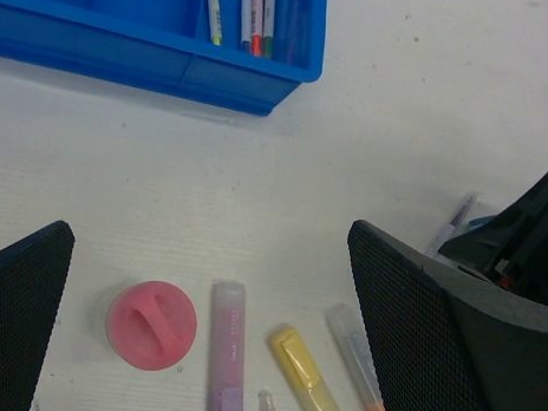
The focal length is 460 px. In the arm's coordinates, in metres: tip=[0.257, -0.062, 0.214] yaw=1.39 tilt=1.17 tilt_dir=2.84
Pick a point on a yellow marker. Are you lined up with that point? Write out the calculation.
Yellow marker: pixel (287, 345)
Spot straight below the gripper: (162, 277)
Gap right in the picture ≈ 0.114 m
Gap up in the picture ≈ -0.036 m
Picture right, in the arm's axes = (cos(yaw), sin(yaw)) = (cos(1.39), sin(1.39)) = (0.180, 0.984)
Picture up, in the arm's axes = (-sin(yaw), cos(yaw)) = (-0.984, 0.180)
Move = gap right · picture right + gap up · picture up = 0.114 · (0.180, 0.984) + (-0.036) · (-0.984, 0.180) = (0.056, 0.106) m
Target = tip + move = (0.257, -0.062) + (0.056, 0.106) = (0.313, 0.044) m
Length of the move = √(0.056² + 0.106²) = 0.120 m
Lined up (within 0.02 m)? 0.120 ≥ 0.02, so no
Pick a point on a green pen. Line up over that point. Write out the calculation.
Green pen: pixel (268, 23)
Spot straight below the gripper: (162, 277)
Gap right in the picture ≈ 0.102 m
Gap up in the picture ≈ 0.239 m
Picture right, in the arm's axes = (cos(yaw), sin(yaw)) = (cos(1.39), sin(1.39)) = (0.180, 0.984)
Picture up, in the arm's axes = (-sin(yaw), cos(yaw)) = (-0.984, 0.180)
Move = gap right · picture right + gap up · picture up = 0.102 · (0.180, 0.984) + 0.239 · (-0.984, 0.180) = (-0.217, 0.143) m
Target = tip + move = (0.257, -0.062) + (-0.217, 0.143) = (0.040, 0.081) m
Length of the move = √((-0.217)² + 0.143²) = 0.260 m
Already lined up (within 0.02 m)? 0.260 ≥ 0.02, so no
